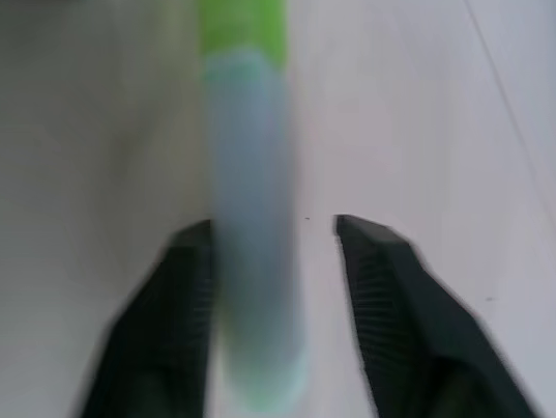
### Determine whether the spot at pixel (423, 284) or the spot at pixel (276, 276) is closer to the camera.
The spot at pixel (423, 284).

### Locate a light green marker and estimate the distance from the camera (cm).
(244, 155), 9.1 centimetres

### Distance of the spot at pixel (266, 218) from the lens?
About 9.2 centimetres.

